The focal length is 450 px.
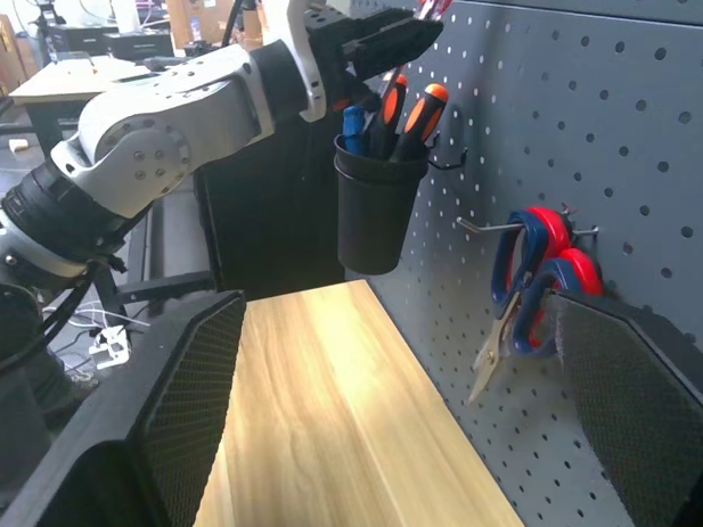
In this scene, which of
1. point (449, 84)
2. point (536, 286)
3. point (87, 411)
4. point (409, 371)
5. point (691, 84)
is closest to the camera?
point (87, 411)

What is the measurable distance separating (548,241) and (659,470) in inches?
7.58

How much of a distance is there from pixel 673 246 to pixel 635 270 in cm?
2.5

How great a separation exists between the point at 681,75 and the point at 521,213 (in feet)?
0.314

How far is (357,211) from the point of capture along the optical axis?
1.227 ft

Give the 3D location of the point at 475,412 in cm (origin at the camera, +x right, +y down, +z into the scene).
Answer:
(11.7, 14.1, 42.4)

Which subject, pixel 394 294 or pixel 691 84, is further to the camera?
pixel 394 294

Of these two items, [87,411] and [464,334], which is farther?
[464,334]

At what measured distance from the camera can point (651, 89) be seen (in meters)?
0.211

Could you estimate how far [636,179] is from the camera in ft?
0.743

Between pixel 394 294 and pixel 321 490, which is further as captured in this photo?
pixel 394 294

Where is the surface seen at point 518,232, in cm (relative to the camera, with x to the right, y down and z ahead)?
(10.7, -2.0, 28.7)

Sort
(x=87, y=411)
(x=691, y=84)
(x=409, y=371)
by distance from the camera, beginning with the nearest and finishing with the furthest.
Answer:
(x=87, y=411) → (x=691, y=84) → (x=409, y=371)

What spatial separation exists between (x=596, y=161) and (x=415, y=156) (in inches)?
6.10

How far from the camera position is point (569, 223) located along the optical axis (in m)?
0.273

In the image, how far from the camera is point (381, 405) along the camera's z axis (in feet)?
1.581

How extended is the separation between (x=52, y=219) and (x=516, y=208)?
29.9 cm

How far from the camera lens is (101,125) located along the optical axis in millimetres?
248

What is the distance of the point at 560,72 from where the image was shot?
0.856 feet

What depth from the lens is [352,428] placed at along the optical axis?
18.01 inches

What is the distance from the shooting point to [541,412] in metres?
0.328

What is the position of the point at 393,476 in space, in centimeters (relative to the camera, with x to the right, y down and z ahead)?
(3.9, 19.6, 41.3)

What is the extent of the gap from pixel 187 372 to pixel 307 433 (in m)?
0.411
